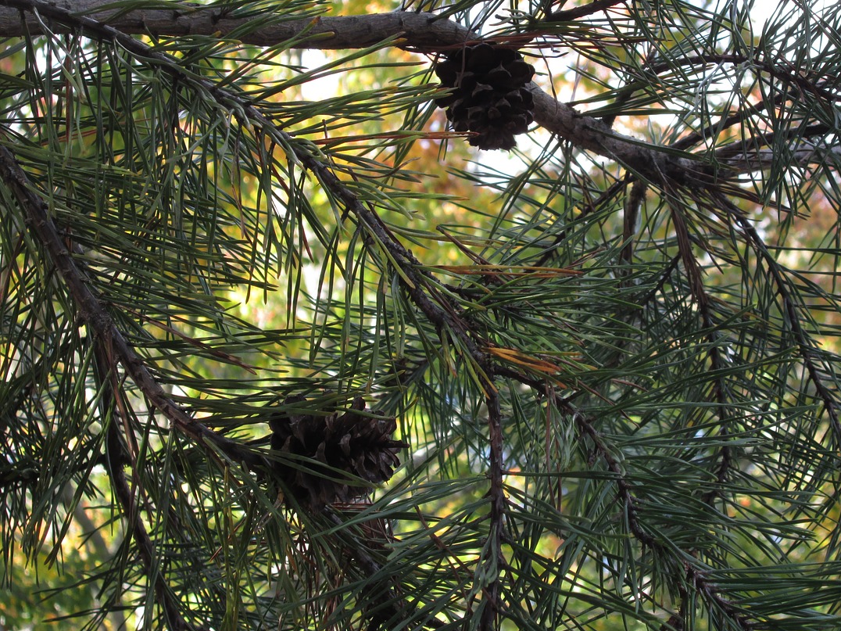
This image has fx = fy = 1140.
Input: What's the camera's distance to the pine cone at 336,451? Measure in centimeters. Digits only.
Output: 43.1
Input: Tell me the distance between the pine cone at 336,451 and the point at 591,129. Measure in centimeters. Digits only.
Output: 20.9
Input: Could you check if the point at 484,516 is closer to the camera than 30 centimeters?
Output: no
